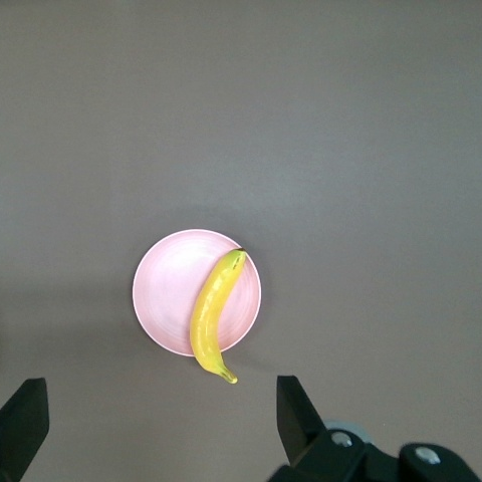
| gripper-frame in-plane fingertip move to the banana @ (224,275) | Right 2.7 inches and down 1.5 inches. |
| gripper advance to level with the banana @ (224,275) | 16.2 inches. |
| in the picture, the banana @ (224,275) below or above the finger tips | Above. |
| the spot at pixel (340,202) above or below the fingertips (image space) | Above. |
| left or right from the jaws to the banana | Right. |
